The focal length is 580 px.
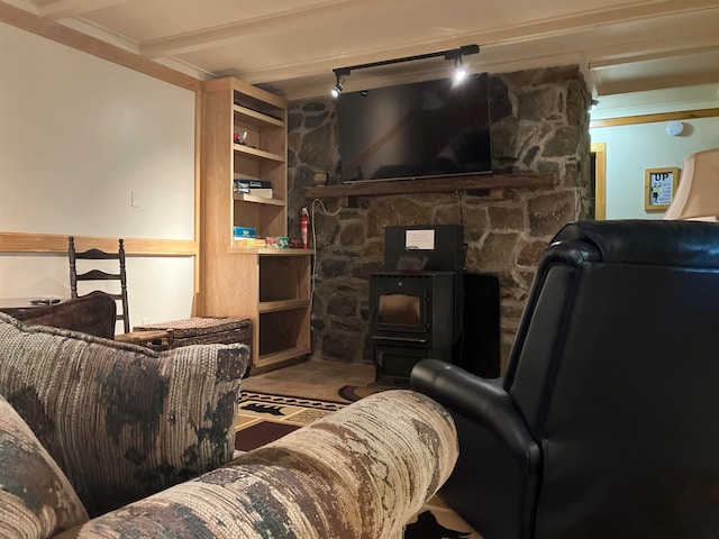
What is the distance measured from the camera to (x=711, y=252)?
1.29 m

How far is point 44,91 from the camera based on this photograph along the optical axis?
10.9 feet

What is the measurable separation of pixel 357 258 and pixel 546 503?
3457mm

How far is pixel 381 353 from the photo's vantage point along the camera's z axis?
3984 mm

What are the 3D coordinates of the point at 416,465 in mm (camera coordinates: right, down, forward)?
(89, 307, 907)

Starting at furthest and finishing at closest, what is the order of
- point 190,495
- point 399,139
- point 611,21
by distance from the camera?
point 399,139
point 611,21
point 190,495

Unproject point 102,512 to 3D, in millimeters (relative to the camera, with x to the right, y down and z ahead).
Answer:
(-343, 325, 773)

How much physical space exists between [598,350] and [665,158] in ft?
16.1

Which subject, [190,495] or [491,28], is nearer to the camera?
[190,495]

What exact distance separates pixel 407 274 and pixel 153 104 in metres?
2.14

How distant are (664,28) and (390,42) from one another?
175 cm

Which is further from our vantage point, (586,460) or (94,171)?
(94,171)

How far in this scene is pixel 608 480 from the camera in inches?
55.9

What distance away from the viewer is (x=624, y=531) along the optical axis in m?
1.44

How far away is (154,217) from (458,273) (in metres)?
2.22

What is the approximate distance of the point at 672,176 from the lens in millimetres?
5457

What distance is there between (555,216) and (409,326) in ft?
4.39

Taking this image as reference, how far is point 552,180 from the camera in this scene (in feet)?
13.3

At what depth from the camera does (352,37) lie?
12.6ft

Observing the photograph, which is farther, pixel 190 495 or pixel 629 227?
pixel 629 227

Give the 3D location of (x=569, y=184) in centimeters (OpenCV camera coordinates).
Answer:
(148, -60, 409)

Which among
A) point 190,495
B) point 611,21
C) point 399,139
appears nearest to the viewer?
point 190,495

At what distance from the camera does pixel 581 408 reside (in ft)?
4.53
